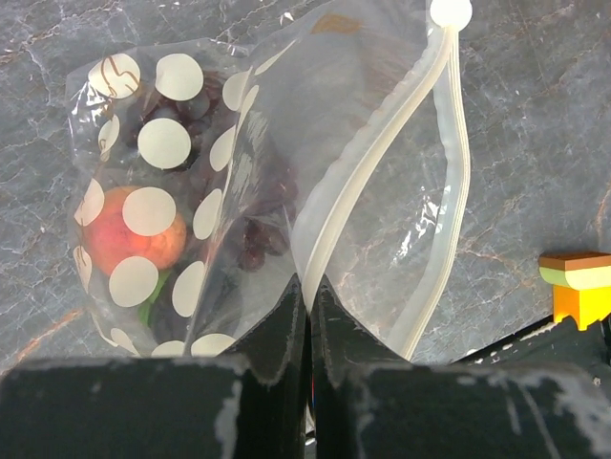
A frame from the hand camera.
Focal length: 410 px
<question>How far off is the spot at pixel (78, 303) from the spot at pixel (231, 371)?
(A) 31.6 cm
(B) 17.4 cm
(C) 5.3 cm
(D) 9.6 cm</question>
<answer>A</answer>
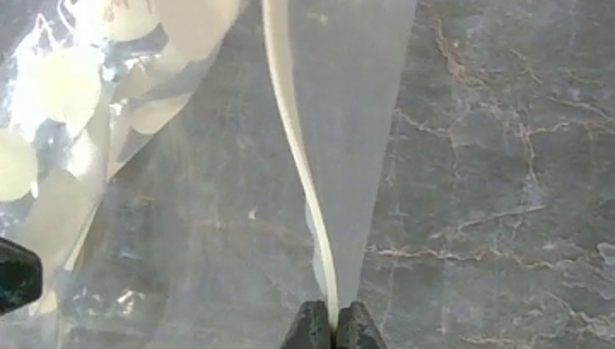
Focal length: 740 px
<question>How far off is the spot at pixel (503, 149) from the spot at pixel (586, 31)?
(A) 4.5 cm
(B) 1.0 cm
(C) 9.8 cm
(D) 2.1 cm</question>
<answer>A</answer>
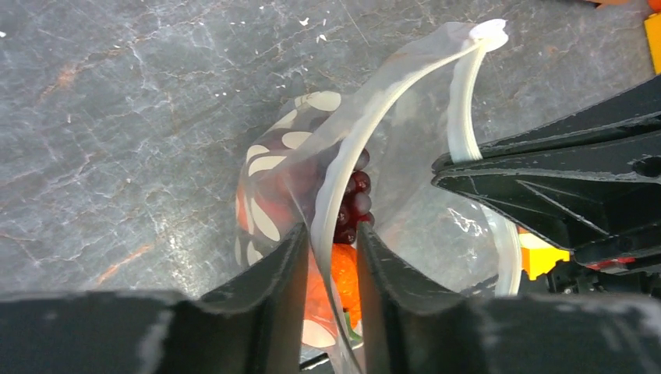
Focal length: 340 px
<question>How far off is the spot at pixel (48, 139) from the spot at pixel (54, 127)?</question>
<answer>1.2 cm</answer>
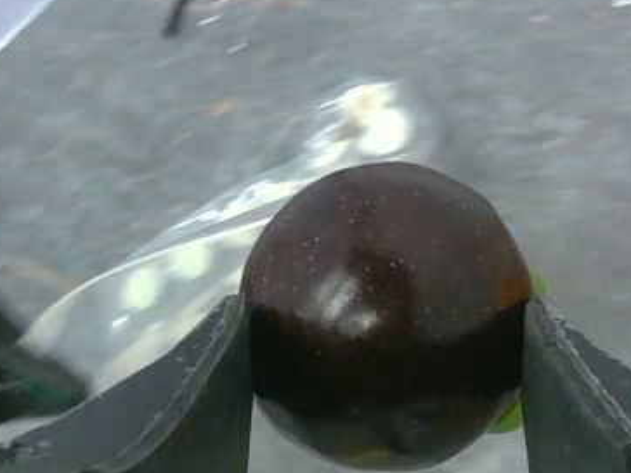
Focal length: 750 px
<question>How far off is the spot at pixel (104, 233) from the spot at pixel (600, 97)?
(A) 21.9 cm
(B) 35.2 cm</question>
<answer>B</answer>
